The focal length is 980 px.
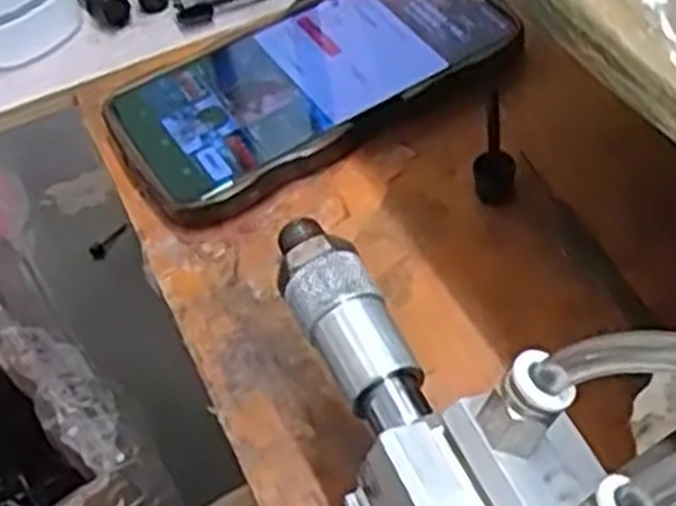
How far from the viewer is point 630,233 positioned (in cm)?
34.5

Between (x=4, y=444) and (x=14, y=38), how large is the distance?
1.654ft

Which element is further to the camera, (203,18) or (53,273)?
(53,273)

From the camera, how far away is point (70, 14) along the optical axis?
0.454 metres

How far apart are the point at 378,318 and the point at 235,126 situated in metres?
0.154

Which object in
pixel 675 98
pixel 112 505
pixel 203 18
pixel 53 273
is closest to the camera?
pixel 675 98

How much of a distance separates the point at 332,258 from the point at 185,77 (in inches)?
6.72

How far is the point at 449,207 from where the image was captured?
14.52 inches

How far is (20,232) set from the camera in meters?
0.942

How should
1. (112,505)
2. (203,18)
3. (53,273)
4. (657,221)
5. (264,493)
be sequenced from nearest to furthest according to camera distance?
(264,493) < (657,221) < (203,18) < (112,505) < (53,273)

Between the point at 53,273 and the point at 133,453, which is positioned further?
the point at 53,273

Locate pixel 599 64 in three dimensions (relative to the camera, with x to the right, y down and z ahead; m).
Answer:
(0.061, -0.044, 0.224)

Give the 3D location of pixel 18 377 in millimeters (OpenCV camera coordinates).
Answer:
(-214, 84, 677)

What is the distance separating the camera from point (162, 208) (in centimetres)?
37.9

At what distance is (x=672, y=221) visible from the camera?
340 mm

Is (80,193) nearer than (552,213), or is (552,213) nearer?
(552,213)

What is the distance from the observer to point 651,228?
1.124ft

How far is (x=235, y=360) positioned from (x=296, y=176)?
80 mm

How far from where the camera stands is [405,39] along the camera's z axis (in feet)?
1.340

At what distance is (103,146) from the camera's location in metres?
0.410

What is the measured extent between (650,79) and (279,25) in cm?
23.8

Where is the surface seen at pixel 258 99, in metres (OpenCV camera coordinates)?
(-0.031, -0.061, 0.393)

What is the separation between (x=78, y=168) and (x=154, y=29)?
942mm
